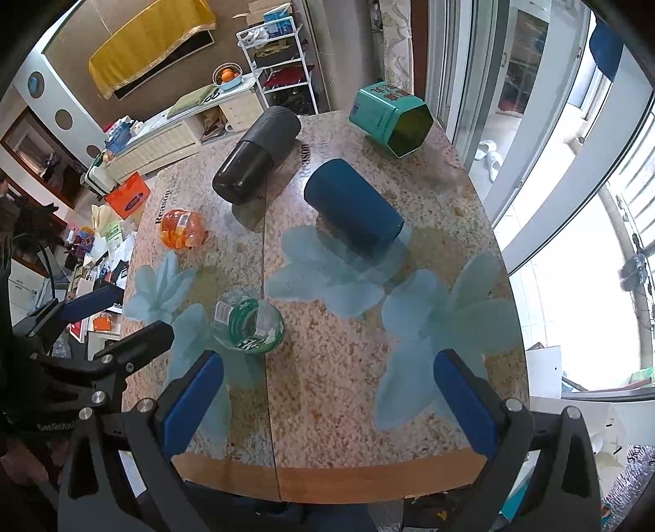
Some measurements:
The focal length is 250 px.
Q1. is the spot at pixel <297, 269> closer than 50 cm to the camera
(A) Yes
(B) No
A1. (A) Yes

Q2. What's the camera's distance to the spot at pixel <208, 101>?
(A) 252 cm
(B) 1090 cm
(C) 121 cm
(D) 525 cm
A2. (C) 121 cm

Q3. which of the spot at pixel <324, 339> and the spot at pixel <353, 89> does the camera see from farther away
(A) the spot at pixel <353, 89>
(B) the spot at pixel <324, 339>
A3. (A) the spot at pixel <353, 89>

Q4. Which is closer to the camera if you compare the spot at pixel <402, 377> and the spot at pixel <531, 301>?
(A) the spot at pixel <402, 377>
(B) the spot at pixel <531, 301>
A4. (A) the spot at pixel <402, 377>

Q5. From this vantage point, how far off is the spot at pixel <362, 415>?
(A) 52 cm
(B) 108 cm
(C) 223 cm
(D) 25 cm
A5. (D) 25 cm

Q6. distance from the spot at pixel <362, 415> to the spot at pixel <208, 101>?
(A) 185 cm
(B) 775 cm
(C) 90 cm
(D) 378 cm
A6. (A) 185 cm

Q7. How much distance lies between the spot at pixel <324, 339> and the spot at pixel <531, 301>, point to point?
(A) 57 cm
(B) 115 cm
A7. (B) 115 cm

